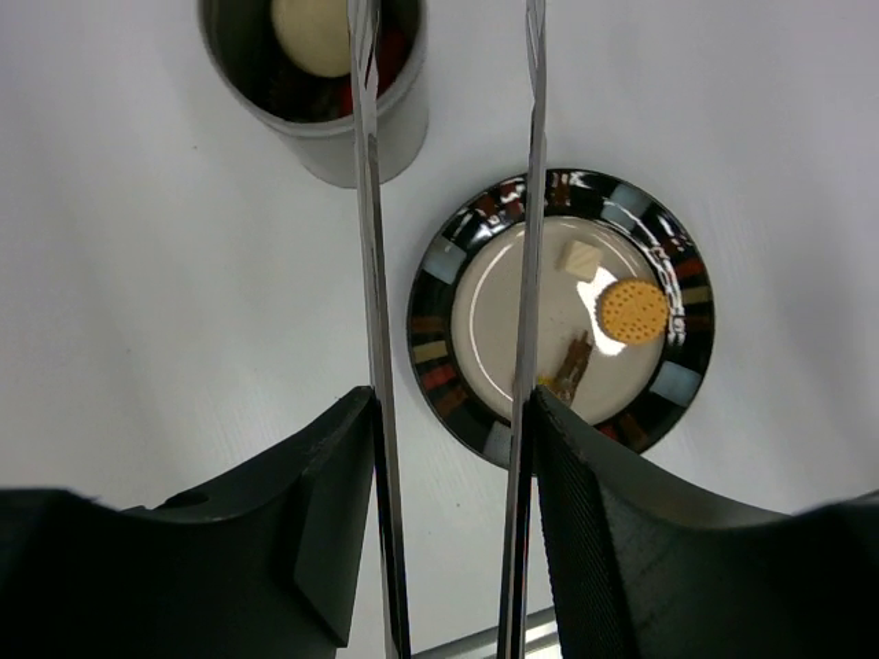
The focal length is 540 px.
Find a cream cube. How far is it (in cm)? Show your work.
Position in the image: (581, 260)
Opposite edges: (563, 253), (598, 267)
Size in the image = √((598 − 563)² + (267 − 253)²) = 38 px
Real size ≈ 2.7 cm
Depth = focal length × real size ÷ size in the image = 540 × 2.7 ÷ 38 = 38.4 cm
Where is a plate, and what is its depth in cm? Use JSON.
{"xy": [636, 390], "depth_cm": 40.3}
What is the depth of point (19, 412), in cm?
40.3
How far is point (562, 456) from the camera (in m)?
0.105
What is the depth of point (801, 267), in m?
0.413
